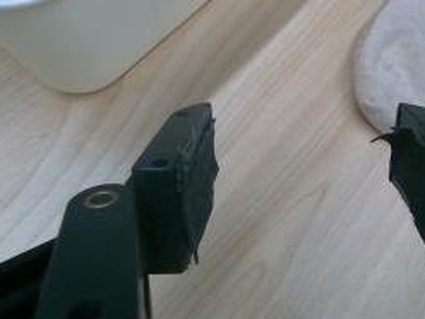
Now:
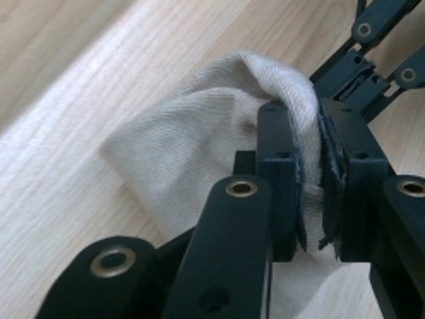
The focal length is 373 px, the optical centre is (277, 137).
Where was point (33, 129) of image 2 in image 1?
out of view
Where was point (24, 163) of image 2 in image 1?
[326, 13]
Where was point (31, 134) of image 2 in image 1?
out of view
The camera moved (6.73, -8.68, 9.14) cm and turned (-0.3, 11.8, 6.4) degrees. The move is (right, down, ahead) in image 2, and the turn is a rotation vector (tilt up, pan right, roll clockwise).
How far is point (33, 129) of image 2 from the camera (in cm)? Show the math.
In image 1: out of view, so can't triangulate
Depth by eye ~ 14.2 cm
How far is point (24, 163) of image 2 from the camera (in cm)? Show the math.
In image 1: (326, 13)
Lens distortion: small
Without the rotation = (326, 13) rotated by (0.3, -11.8, -6.4) degrees = (235, 11)
Parallax in x = 235 - 24 = 211 px
Pixels from centre = 235 - 277 = -42 px
Depth = (focal length * move right - pixels from centre * move ahead) / parallax = (373 * 6.73 - (-42) * 9.14) / 211 = (2510.29 - (-383.88)) / 211 = 2894.17 / 211 = 13.7 cm
